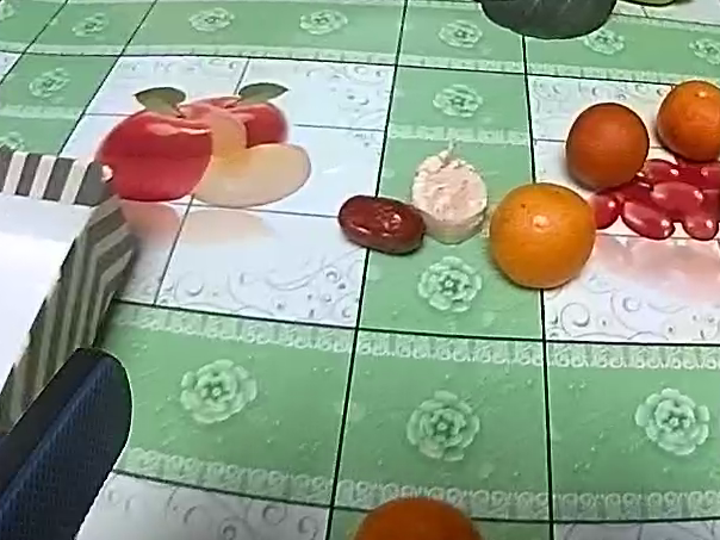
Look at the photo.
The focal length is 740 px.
Question: Considering the gripper fingers open to 60 mm, is the orange at (540, 227) narrow enough to fit between them?
A: Yes
B: No
Answer: A

Question: Which way must the orange at (540, 227) move to be centred horizontally in the photo, right or left?
A: left
B: right
Answer: A

